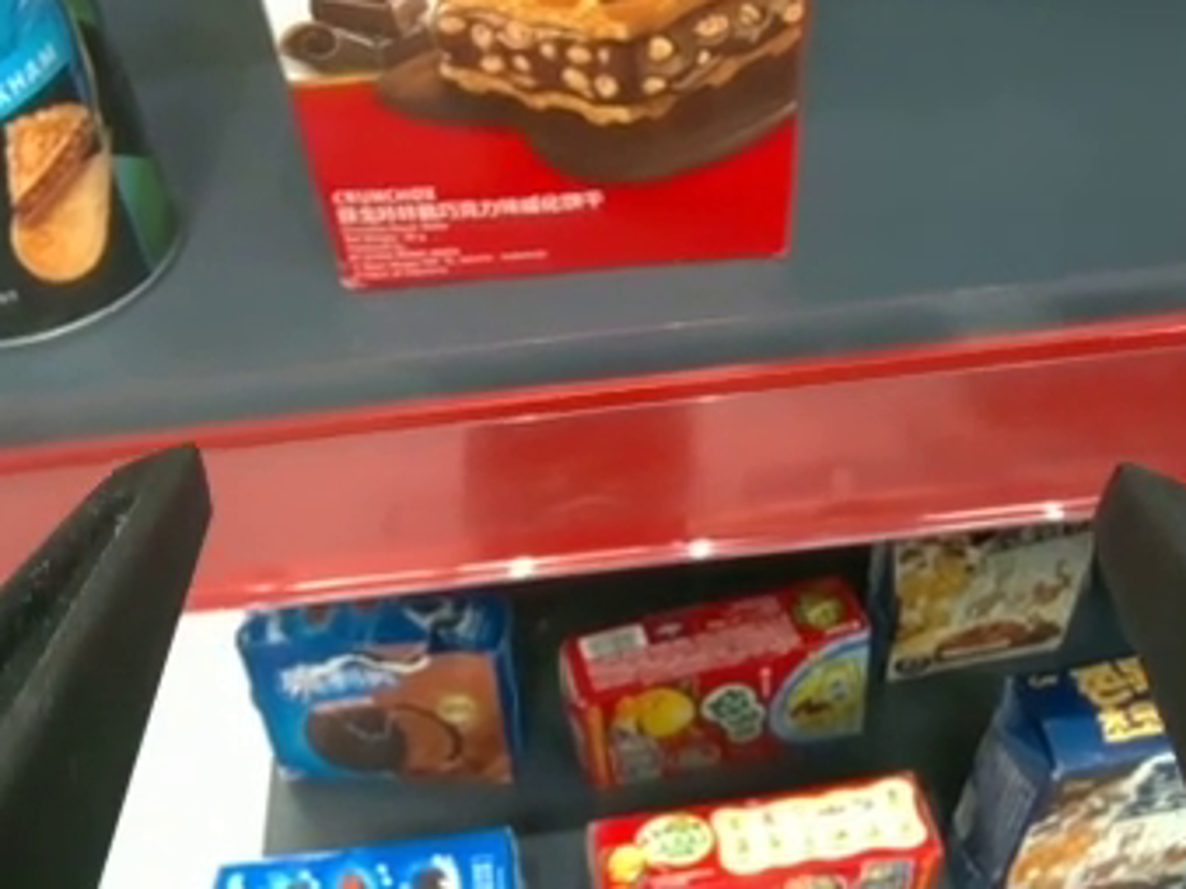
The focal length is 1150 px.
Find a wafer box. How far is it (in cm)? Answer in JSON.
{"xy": [540, 61], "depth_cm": 20.7}
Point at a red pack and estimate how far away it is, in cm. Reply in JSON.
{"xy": [718, 684], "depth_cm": 56.1}
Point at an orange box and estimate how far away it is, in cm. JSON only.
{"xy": [736, 880], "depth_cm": 47.7}
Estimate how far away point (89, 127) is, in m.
0.232
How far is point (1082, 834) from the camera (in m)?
0.465
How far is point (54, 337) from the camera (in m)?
0.248
